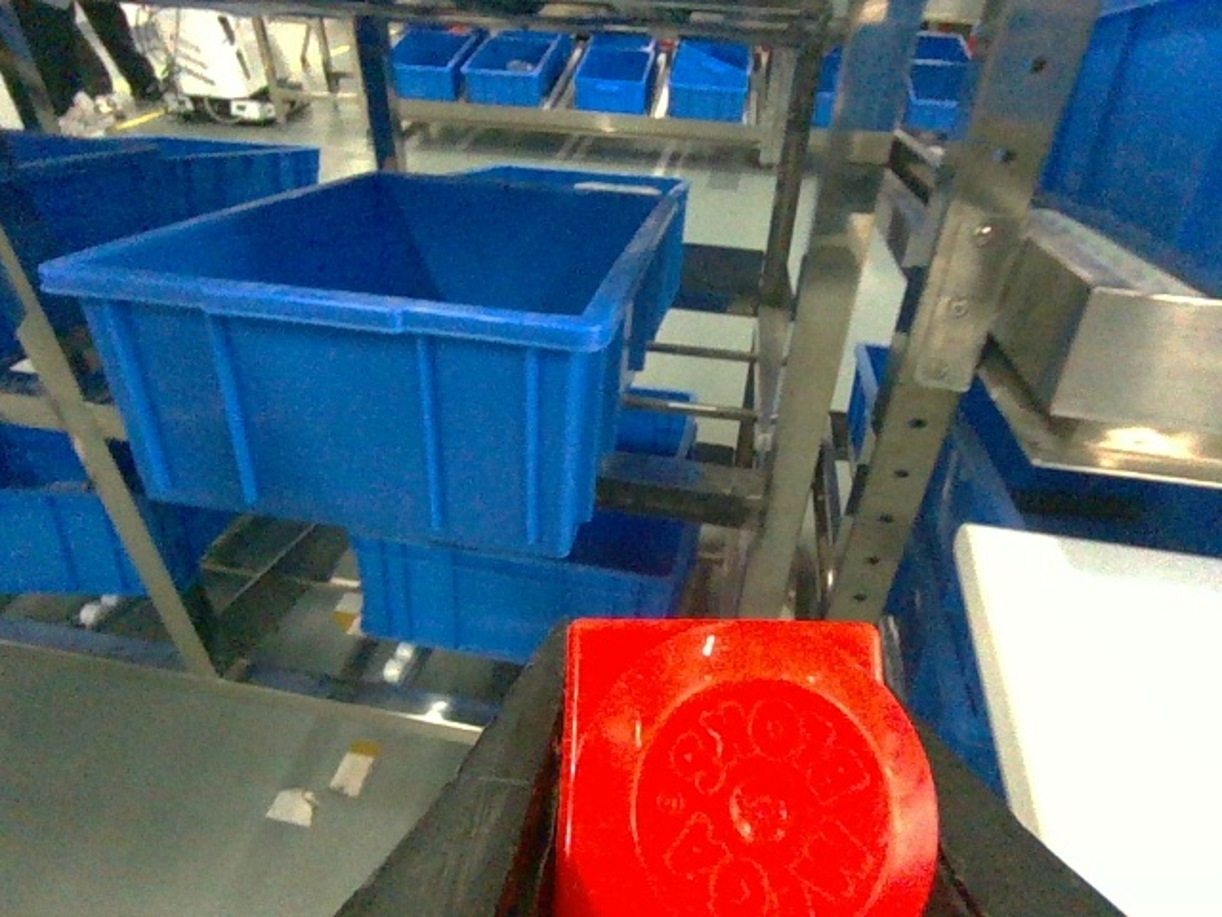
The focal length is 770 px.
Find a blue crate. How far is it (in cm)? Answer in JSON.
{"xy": [371, 354], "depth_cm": 45.3}
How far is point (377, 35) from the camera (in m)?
1.129
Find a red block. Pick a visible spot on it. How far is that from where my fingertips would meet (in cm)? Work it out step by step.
Where the fingertips would meet: pixel (692, 646), depth ≈ 10.1 cm
Red block: pixel (745, 778), depth ≈ 6.6 cm
Ahead = object depth - fingertip depth = 6.6 - 10.1 = -3.5 cm
Right of the fingertips ≈ 0.2 cm
Down from the fingertips ≈ 0.4 cm
Distance = √(ahead² + right² + down²) = √((-3.5)² + 0.2² + 0.4²) = 3.5 cm
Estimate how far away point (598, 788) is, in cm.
6.6
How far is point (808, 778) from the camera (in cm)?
6.2
